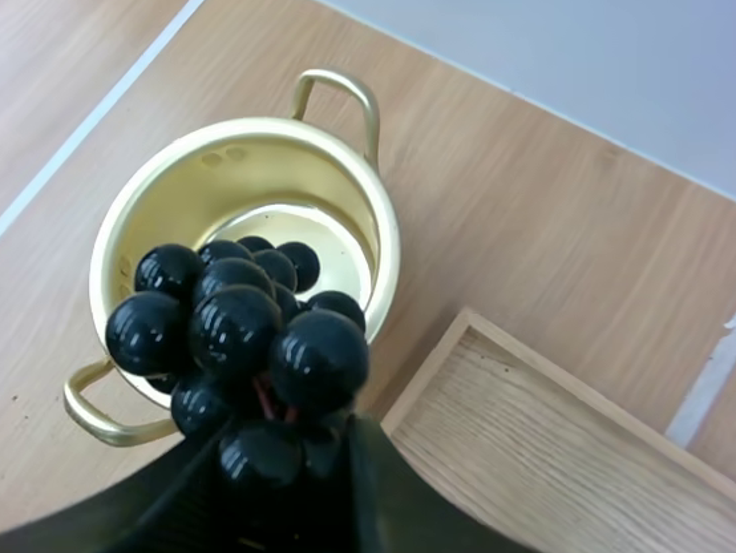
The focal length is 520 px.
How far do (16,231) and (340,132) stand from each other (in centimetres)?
25.0

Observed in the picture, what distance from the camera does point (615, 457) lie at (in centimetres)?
26.8

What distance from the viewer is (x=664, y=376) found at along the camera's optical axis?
0.286 m

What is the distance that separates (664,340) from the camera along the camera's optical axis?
0.293 m

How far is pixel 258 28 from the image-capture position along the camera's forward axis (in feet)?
1.326

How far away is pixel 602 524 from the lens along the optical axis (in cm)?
25.9

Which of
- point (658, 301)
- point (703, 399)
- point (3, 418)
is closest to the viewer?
point (703, 399)

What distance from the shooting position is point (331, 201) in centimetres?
32.9

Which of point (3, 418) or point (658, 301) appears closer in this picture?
point (658, 301)

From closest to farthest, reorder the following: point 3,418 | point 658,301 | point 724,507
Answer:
point 724,507 → point 658,301 → point 3,418

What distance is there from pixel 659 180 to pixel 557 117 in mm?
75

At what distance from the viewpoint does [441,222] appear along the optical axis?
33.4 centimetres

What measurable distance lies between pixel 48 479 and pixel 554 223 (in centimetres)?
35.4

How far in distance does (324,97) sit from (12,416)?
30.4cm

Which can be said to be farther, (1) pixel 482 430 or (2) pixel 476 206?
(2) pixel 476 206

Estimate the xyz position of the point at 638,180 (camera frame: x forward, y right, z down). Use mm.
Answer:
(325, 168, -60)

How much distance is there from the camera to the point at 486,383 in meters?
0.289

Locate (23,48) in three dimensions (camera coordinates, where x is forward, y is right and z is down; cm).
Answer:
(43.0, -29.1, -19.3)

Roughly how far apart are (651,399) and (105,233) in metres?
0.314

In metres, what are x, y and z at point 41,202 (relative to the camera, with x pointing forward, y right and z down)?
(0.377, -0.244, -0.055)

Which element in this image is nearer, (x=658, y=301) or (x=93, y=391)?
(x=658, y=301)

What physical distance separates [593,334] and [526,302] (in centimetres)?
4.1

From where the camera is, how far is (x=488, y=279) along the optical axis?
1.042 ft
